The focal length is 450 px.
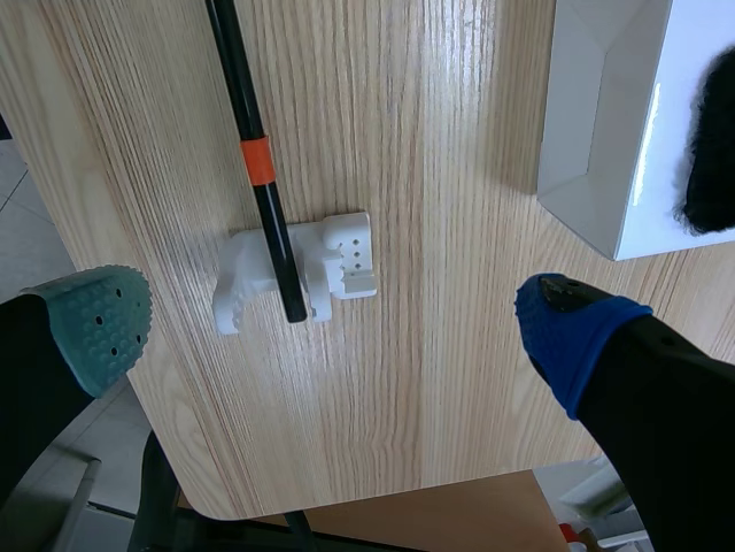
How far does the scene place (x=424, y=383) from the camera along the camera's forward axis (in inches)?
13.42

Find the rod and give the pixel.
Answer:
(256, 161)

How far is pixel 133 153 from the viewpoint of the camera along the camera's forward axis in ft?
0.72

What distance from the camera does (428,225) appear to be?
10.62 inches

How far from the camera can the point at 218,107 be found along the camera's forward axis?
0.22 m

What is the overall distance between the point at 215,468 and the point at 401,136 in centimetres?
29.1

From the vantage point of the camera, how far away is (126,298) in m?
0.10

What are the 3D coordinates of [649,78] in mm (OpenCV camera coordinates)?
(102, -72, 165)

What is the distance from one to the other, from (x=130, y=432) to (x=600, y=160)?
4.791ft

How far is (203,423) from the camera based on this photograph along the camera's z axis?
32.6 cm

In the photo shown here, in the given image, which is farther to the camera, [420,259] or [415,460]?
[415,460]

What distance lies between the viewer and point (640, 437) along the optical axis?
75mm

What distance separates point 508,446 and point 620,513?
81.10 inches

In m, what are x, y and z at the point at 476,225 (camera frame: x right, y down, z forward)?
(0.062, -0.029, 0.274)

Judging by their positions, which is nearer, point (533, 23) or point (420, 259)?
point (533, 23)

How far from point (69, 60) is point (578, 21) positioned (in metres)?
0.23

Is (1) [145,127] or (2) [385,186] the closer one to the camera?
(1) [145,127]

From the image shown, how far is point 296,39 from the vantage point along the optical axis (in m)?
0.21
